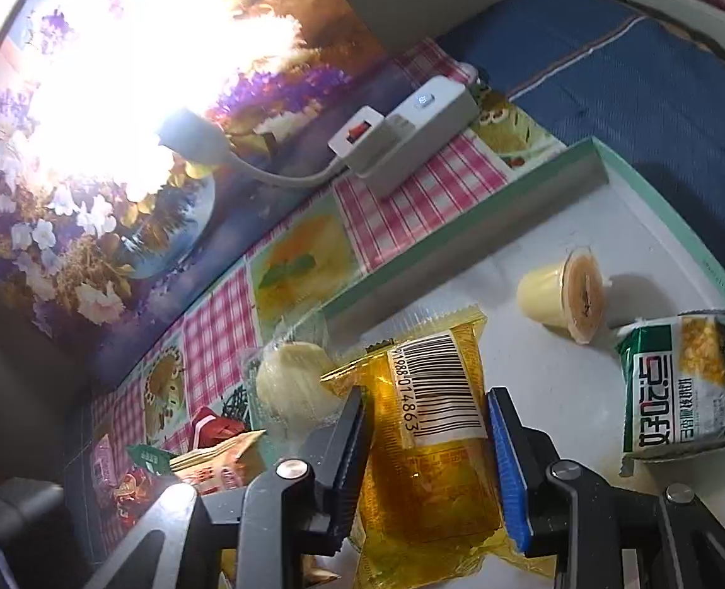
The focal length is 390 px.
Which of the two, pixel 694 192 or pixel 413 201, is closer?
pixel 694 192

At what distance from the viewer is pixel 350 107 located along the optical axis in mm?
321

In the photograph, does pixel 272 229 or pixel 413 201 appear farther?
pixel 272 229

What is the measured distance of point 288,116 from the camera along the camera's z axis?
32.0 centimetres

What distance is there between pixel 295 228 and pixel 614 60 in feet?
1.09

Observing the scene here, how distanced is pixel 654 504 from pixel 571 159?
8.02 inches

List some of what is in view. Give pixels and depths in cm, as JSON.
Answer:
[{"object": "yellow snack bag", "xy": [430, 455], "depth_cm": 10.0}, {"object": "green snack pack", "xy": [678, 386], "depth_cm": 12.2}, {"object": "jelly cup", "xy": [562, 295], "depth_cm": 16.0}]

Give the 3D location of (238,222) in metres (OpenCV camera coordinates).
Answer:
(-0.130, -0.074, 0.382)

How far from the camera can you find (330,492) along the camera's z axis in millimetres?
76

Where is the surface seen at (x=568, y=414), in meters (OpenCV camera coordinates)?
(0.104, 0.063, 0.172)

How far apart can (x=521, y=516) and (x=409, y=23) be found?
468mm

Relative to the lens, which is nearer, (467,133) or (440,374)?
(440,374)

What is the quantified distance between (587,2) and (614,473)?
43.7 cm

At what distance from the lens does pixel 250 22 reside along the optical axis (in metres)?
0.26

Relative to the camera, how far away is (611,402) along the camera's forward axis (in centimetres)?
16.0

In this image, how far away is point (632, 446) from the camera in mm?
127

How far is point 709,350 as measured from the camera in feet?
0.38

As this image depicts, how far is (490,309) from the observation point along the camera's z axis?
8.69 inches
